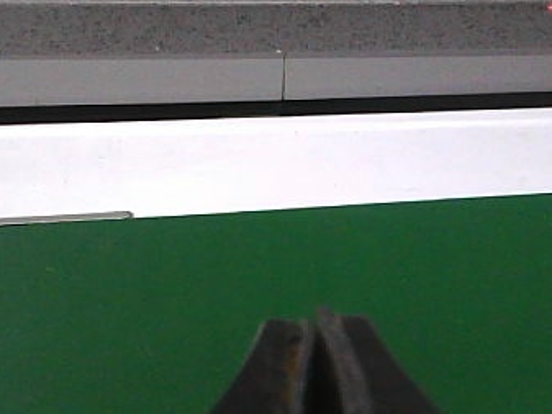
- Which one is more in the foreground, the point at (331,247) or the point at (490,87)?
(A) the point at (331,247) (B) the point at (490,87)
- (A)
- What's the camera's distance to the point at (223,200)?
(A) 53 cm (B) 16 cm (C) 30 cm
- (A)
- how far away is the point at (223,200) from the point at (352,53)
(A) 8 cm (B) 15 cm
- (B)
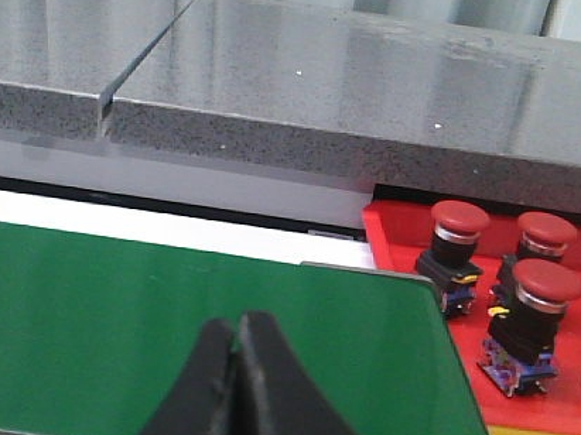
- Which one is more in the foreground, the point at (505,209) or the point at (88,266)?
(A) the point at (88,266) (B) the point at (505,209)
- (A)
- What's the camera's distance to the point at (369,356)?
(A) 33 cm (B) 23 cm
- (A)
- how far away is the point at (311,332) from the point at (505,209)
(A) 20 cm (B) 28 cm
- (B)
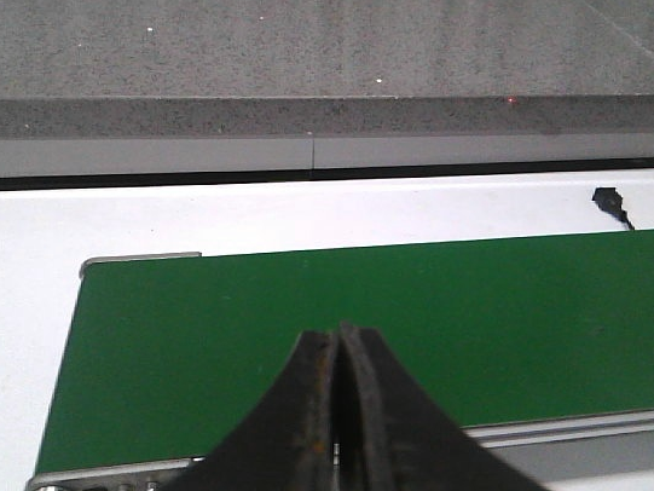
- Which one is more in the foreground, the point at (539,443) or the point at (569,24)?
(A) the point at (539,443) (B) the point at (569,24)
- (A)
- What's the camera's distance to the point at (400,171)?
(A) 169 cm (B) 38 cm (C) 102 cm (D) 62 cm
- (D)
- how far away is the point at (400,171) from the point at (567,419)
(A) 24 cm (B) 34 cm
- (B)
